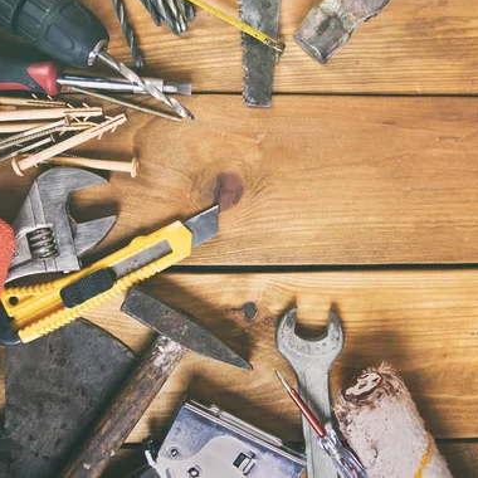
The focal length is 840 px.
**Question:** Determine whether the spanner at (54, 225) is wider than 20 centimetres.
**Answer:** no

**Question:** dist the drill black grip at (43, 13) to the drill bit at (120, 9)? Round it. Write numbers in words.
**Answer:** six centimetres

